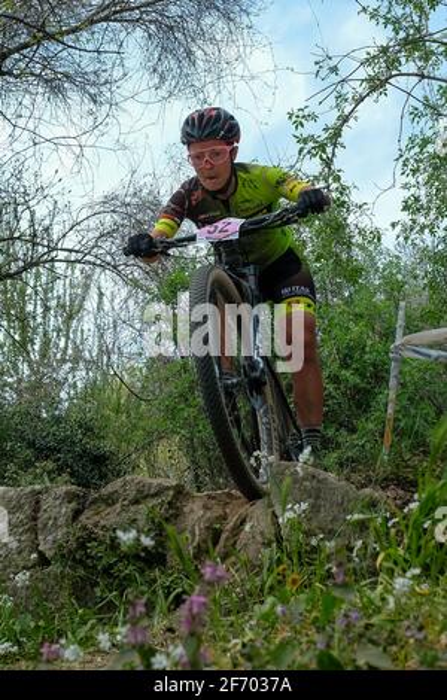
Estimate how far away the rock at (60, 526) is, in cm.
469.5
